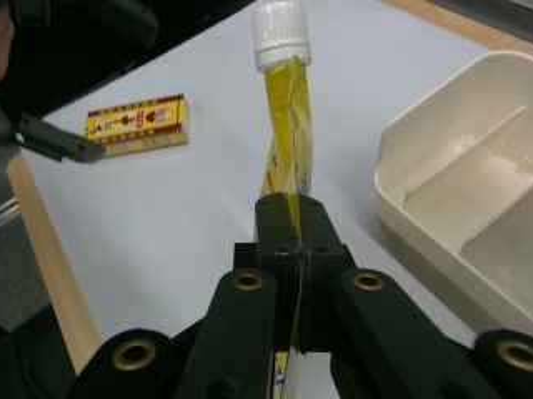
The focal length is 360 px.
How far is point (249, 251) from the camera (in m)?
0.093
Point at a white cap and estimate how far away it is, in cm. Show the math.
Position in the image: (282, 30)
Edge pixels: (253, 39), (307, 30)
Apparent span = √((307 − 253)² + (39 − 30)²) = 55 px
Real span ≈ 1.8 cm
Distance from the camera = focal length × real span ÷ apparent span = 360 × 1.8 ÷ 55 = 11.8 cm
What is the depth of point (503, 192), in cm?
30.2
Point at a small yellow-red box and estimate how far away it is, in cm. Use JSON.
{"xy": [137, 125], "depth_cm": 40.6}
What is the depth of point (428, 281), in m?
0.278
